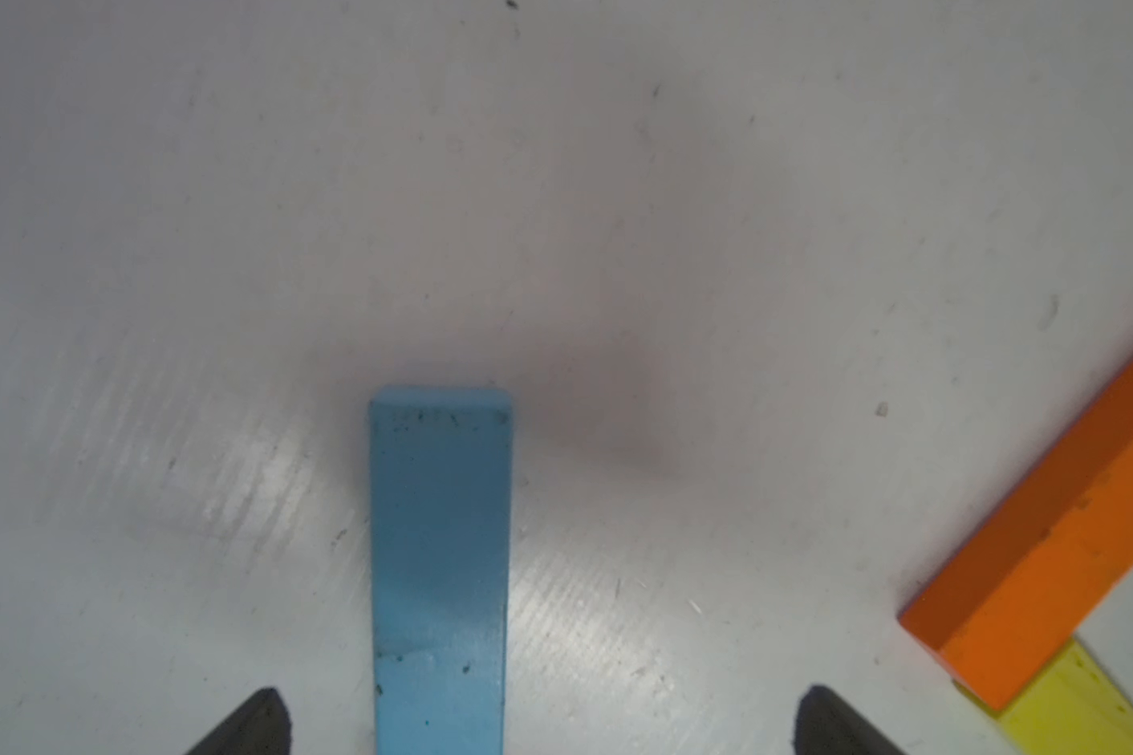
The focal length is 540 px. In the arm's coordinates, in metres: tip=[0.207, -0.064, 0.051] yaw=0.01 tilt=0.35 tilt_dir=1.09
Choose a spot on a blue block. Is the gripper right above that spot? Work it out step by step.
Blue block: at (441, 432)
Spot straight below the gripper: (494, 620)
Offset right in the picture ≈ -0.011 m
Offset up in the picture ≈ 0.040 m
Picture right, in the arm's axes = (cos(yaw), sin(yaw)) = (cos(0.01), sin(0.01)) = (1.000, 0.010)
Picture up, in the arm's axes = (-sin(yaw), cos(yaw)) = (-0.010, 1.000)
Move = offset right * picture right + offset up * picture up = -0.011 * (1.000, 0.010) + 0.040 * (-0.010, 1.000) = (-0.011, 0.040) m
Target = tip + move = (0.207, -0.064) + (-0.011, 0.040) = (0.196, -0.024) m
Distance to move = sqrt((-0.011)^2 + 0.040^2) = 0.041 m
Lined up (within 0.02 m)? 0.041 >= 0.02, so no
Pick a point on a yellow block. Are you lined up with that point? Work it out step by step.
Yellow block: at (1073, 723)
Spot straight below the gripper: (494, 620)
Offset right in the picture ≈ 0.163 m
Offset up in the picture ≈ -0.045 m
Picture right, in the arm's axes = (cos(yaw), sin(yaw)) = (cos(0.01), sin(0.01)) = (1.000, 0.010)
Picture up, in the arm's axes = (-sin(yaw), cos(yaw)) = (-0.010, 1.000)
Move = offset right * picture right + offset up * picture up = 0.163 * (1.000, 0.010) + (-0.045) * (-0.010, 1.000) = (0.163, -0.043) m
Target = tip + move = (0.207, -0.064) + (0.163, -0.043) = (0.370, -0.107) m
Distance to move = sqrt(0.163^2 + (-0.043)^2) = 0.169 m
Lined up (within 0.02 m)? 0.169 >= 0.02, so no
